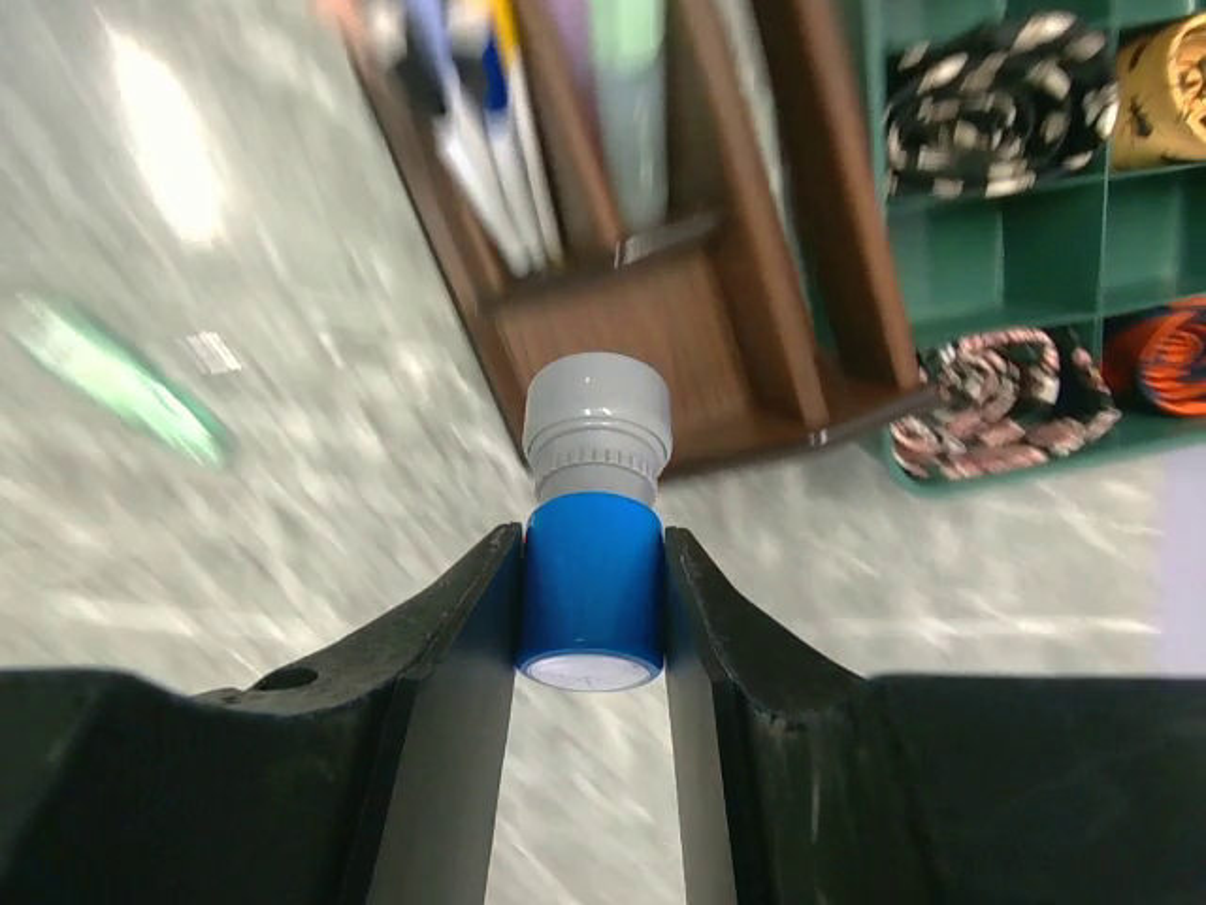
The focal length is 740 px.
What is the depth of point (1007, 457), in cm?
32.9
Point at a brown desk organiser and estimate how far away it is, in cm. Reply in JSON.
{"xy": [698, 296], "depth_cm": 27.3}
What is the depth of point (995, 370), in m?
0.343
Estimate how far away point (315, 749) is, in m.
0.049
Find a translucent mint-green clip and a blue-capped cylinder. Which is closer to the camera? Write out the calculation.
Translucent mint-green clip: at (65, 340), depth ≈ 31.4 cm
Blue-capped cylinder: at (596, 423), depth ≈ 14.8 cm
Depths: 14.8 < 31.4
Answer: blue-capped cylinder
